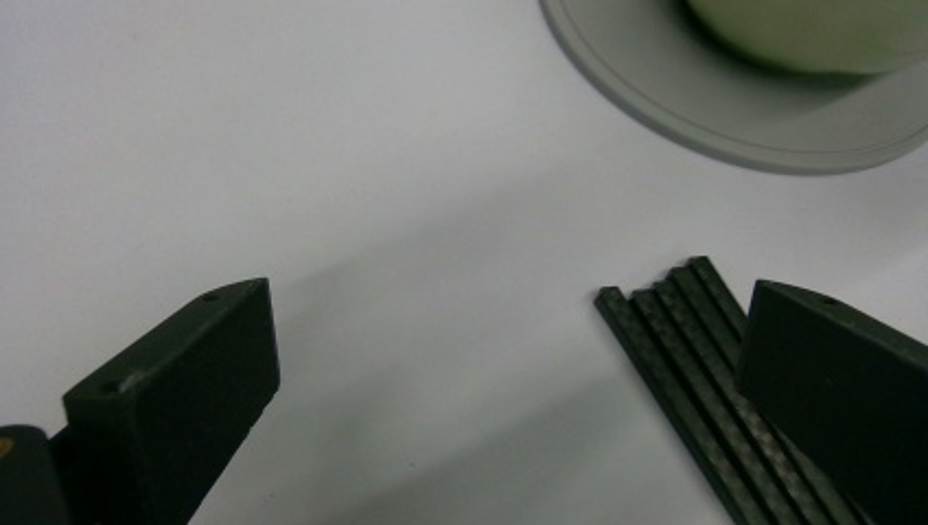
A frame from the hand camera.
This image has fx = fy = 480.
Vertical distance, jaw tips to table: 0.015 meters
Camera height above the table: 0.122 meters
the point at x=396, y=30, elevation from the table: 0.000 meters
